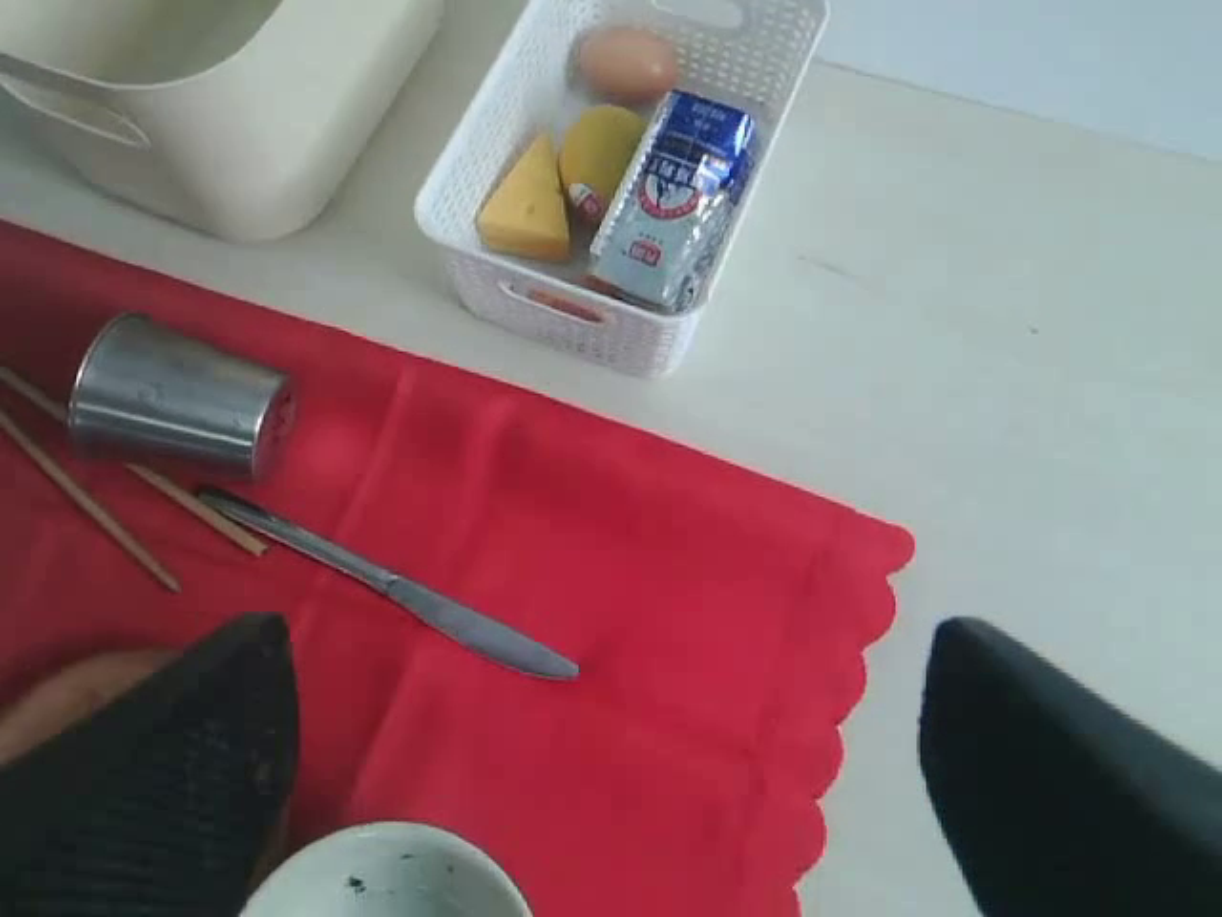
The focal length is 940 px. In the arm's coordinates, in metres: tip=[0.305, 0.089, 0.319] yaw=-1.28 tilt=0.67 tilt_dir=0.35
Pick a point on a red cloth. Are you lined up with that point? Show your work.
Red cloth: at (715, 597)
Spot straight below the gripper: (619, 709)
Gap right in the picture ≈ 0.046 m
Gap up in the picture ≈ 0.052 m
Picture right, in the arm's axes = (cos(yaw), sin(yaw)) = (cos(-1.28), sin(-1.28)) = (0.287, -0.958)
Picture up, in the arm's axes = (-sin(yaw), cos(yaw)) = (0.958, 0.287)
Move = gap right * picture right + gap up * picture up = 0.046 * (0.287, -0.958) + 0.052 * (0.958, 0.287) = (0.063, -0.029) m
Goal = tip + move = (0.305, 0.089) + (0.063, -0.029) = (0.368, 0.060) m
Distance to move = sqrt(0.063^2 + (-0.029)^2) = 0.069 m
Lined up (within 0.02 m)? 0.069 >= 0.02, so no
